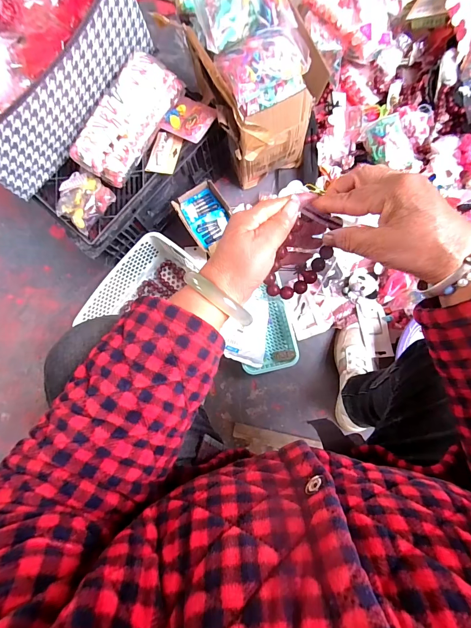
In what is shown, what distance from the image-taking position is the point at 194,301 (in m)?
0.270

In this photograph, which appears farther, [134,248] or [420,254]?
[134,248]

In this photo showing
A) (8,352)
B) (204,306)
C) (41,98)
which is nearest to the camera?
(204,306)

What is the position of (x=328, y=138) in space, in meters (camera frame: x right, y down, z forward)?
(0.223, -0.421, 0.763)

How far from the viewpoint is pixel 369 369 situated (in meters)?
0.682

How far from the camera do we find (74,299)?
81.0cm

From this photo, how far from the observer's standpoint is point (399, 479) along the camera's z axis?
242 millimetres

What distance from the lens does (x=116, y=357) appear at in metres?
0.256

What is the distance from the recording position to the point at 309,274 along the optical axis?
0.329 metres

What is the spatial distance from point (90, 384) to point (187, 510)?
119 mm

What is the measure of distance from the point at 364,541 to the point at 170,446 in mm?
157

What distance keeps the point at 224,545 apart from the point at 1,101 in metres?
0.661

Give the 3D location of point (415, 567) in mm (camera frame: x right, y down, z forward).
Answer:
(93, 131, 164)

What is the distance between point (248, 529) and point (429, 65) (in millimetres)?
1054

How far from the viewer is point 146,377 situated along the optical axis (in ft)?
0.822

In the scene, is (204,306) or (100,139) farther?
(100,139)

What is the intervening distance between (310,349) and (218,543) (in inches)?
23.91

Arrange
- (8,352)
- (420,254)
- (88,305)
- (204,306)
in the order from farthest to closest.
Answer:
(8,352) > (88,305) > (204,306) > (420,254)

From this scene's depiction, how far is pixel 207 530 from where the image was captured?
19.4cm

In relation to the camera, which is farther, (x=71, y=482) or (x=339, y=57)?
(x=339, y=57)

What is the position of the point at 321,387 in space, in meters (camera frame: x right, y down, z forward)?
(0.204, 0.174, 0.751)

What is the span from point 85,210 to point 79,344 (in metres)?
0.374

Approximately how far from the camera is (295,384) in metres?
0.761
